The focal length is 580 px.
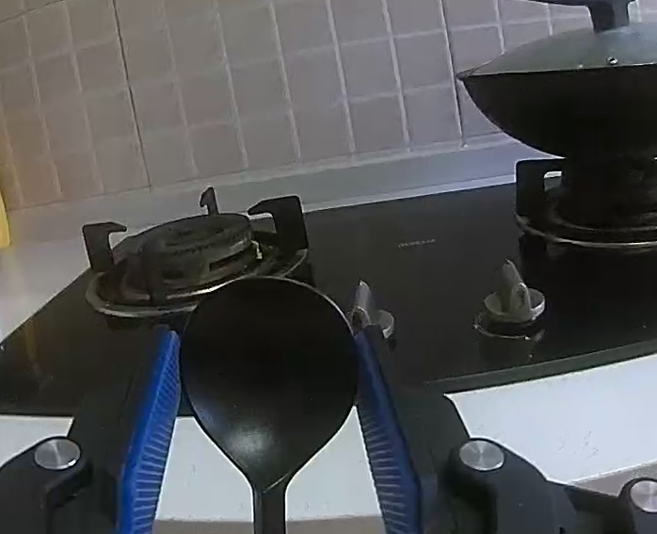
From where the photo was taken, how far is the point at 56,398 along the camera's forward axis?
0.355m

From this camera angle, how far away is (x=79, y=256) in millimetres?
702

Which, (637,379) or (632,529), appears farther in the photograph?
(637,379)

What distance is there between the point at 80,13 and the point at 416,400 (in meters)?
0.818

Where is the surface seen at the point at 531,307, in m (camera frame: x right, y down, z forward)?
(0.127, 0.027, 0.347)

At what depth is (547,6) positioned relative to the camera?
695mm

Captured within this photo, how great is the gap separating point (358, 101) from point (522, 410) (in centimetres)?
55.8

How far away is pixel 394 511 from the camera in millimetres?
85

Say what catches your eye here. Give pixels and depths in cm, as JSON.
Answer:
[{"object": "black spoon", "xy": [267, 395], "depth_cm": 11.9}]

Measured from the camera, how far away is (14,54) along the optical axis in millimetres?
742

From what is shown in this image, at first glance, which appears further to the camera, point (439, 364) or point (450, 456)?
point (439, 364)

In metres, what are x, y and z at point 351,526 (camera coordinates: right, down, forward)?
(0.012, 0.115, 0.238)

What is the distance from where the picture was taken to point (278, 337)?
0.394 ft

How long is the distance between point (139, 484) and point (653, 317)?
0.347 metres

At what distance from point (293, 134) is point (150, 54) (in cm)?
23.2

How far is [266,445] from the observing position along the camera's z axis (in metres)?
0.117

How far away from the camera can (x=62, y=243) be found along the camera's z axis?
78.1cm

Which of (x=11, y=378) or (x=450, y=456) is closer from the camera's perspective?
(x=450, y=456)
